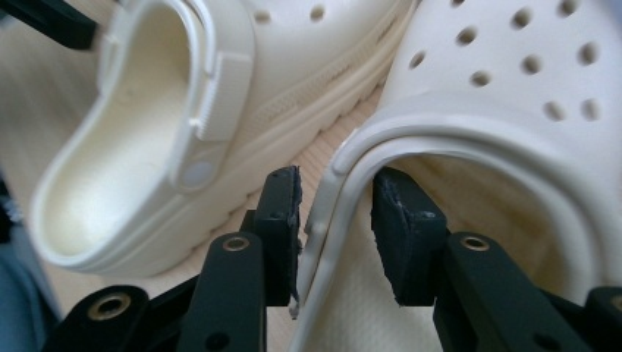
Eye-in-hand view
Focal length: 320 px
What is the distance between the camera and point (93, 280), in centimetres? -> About 22.2 cm from the camera.
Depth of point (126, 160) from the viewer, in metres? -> It's 0.225 m away.
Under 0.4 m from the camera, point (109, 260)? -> Yes.
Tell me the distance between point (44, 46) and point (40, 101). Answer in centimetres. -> Estimated: 7.8 cm.
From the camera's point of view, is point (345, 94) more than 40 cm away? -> No.
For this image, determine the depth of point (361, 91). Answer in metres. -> It's about 0.202 m away.
